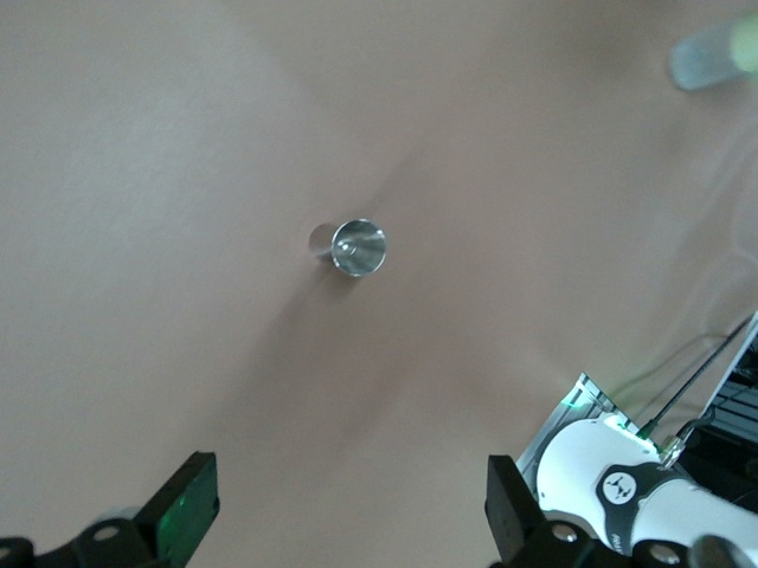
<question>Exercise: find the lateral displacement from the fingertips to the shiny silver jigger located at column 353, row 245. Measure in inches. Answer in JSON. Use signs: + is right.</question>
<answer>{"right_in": -0.6}</answer>
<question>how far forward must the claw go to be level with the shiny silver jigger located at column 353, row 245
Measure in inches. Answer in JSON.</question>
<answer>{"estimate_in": 9.1}</answer>
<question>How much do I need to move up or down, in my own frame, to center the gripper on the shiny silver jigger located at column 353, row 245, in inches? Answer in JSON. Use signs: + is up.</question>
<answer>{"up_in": 3.1}</answer>
